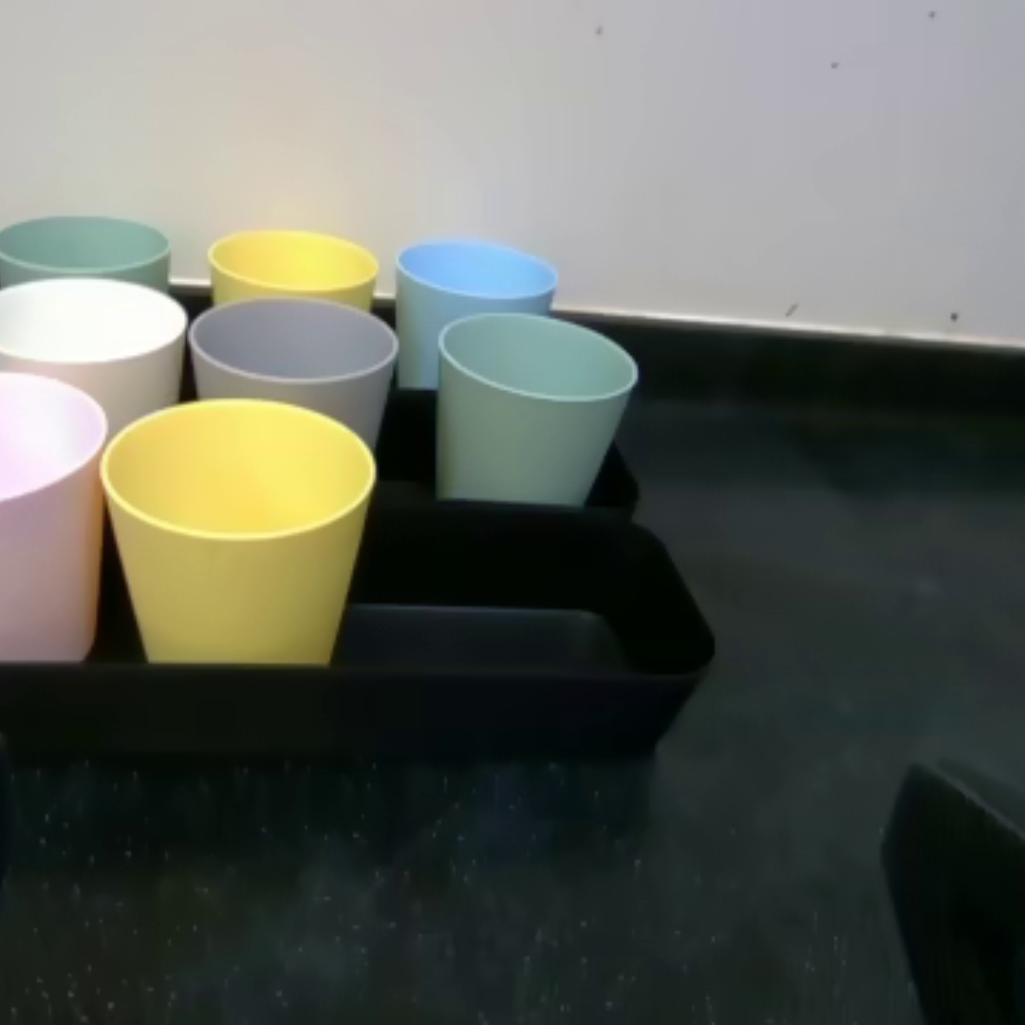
Would a person carrying the black tray at [525, 639] over to the yellow plastic cup at [240, 474] have to move it toward the right or the left side of the photo?
Answer:
left
Assuming the yellow plastic cup at [240, 474] stays put, should the black tray at [525, 639] be carried down or up in the picture to reach it?
Answer:
up
Does the width of the yellow plastic cup at [240, 474] exceed 40 millimeters? True or false?
Answer:
true
